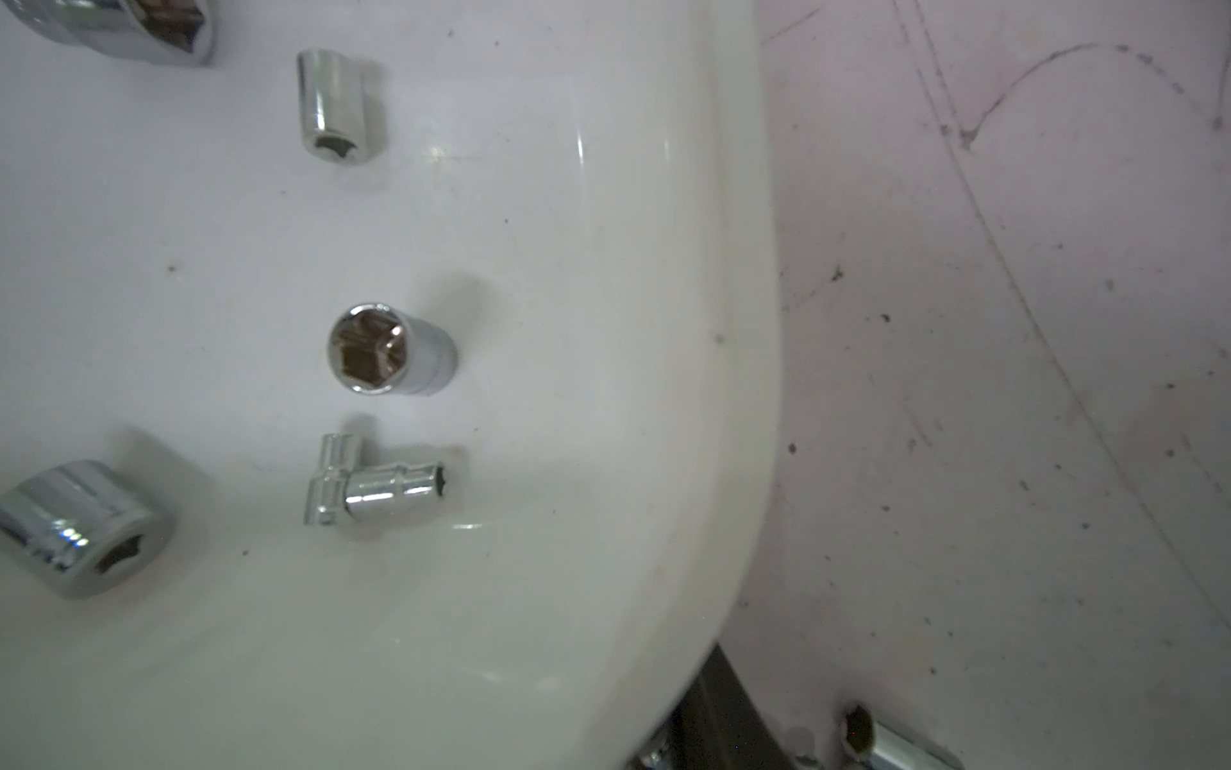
- estimated depth of the shiny socket at [391, 354]: 85 millimetres
- max dimension of the shiny socket at [391, 354]: 26 millimetres
